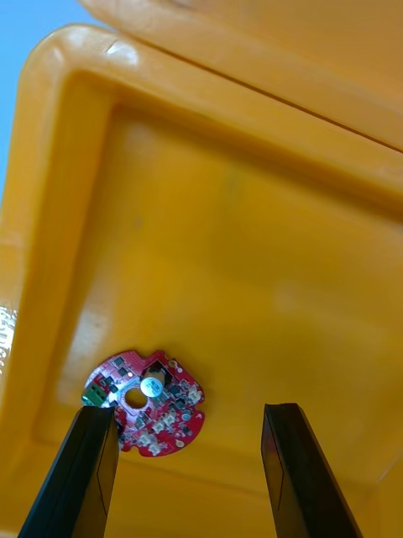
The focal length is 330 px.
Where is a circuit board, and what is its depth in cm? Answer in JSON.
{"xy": [168, 414], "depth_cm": 24.1}
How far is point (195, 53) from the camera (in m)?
0.12
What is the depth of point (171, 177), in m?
0.20
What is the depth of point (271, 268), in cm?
21.7
